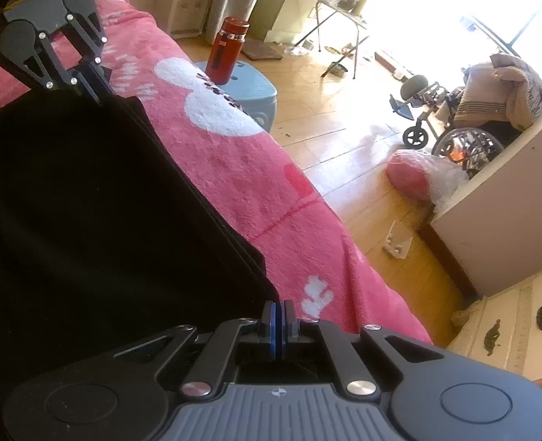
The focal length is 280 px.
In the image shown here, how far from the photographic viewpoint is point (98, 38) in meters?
0.202

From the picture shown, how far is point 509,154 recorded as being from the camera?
758mm

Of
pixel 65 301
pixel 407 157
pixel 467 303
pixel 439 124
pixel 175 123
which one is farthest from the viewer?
pixel 439 124

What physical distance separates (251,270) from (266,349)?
0.347 feet

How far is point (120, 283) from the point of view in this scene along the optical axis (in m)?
0.170

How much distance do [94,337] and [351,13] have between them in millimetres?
1853

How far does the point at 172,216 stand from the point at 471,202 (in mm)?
1104

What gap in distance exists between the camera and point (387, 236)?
1013mm

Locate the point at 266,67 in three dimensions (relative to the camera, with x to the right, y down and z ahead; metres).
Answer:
(-0.033, -0.879, 1.460)

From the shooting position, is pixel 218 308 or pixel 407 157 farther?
pixel 407 157

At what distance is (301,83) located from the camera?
4.899 feet

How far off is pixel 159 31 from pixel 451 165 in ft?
4.380

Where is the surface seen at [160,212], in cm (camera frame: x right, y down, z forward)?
(-8.6, -0.7, 20.9)

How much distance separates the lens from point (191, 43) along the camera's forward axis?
4.509 feet

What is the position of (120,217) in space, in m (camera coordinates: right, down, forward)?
(-0.116, -0.004, 0.195)

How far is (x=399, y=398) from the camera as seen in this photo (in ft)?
0.157

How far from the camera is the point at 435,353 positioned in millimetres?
64

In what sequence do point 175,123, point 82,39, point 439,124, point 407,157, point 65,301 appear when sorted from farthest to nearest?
point 439,124, point 407,157, point 175,123, point 82,39, point 65,301

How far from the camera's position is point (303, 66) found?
164.8 cm

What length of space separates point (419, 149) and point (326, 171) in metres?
0.836

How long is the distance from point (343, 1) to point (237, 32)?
118.3 centimetres

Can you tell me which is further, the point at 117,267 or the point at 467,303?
the point at 467,303

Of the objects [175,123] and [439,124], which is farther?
[439,124]
